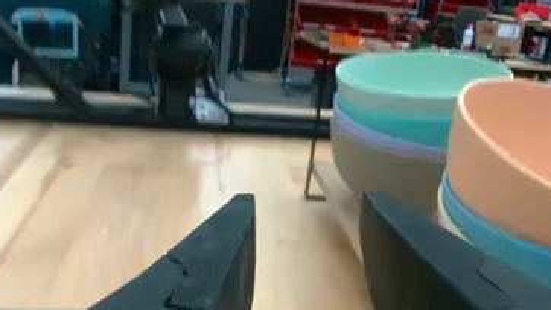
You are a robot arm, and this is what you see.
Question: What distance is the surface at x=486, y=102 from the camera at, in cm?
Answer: about 27.7 centimetres

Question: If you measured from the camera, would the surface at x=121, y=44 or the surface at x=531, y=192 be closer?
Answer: the surface at x=531, y=192

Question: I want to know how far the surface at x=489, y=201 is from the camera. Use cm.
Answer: about 21.9 centimetres

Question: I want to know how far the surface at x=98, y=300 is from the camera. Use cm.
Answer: about 37.0 centimetres

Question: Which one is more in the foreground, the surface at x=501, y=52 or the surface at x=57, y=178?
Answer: the surface at x=57, y=178

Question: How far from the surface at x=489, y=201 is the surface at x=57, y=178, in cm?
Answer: about 47.7 centimetres

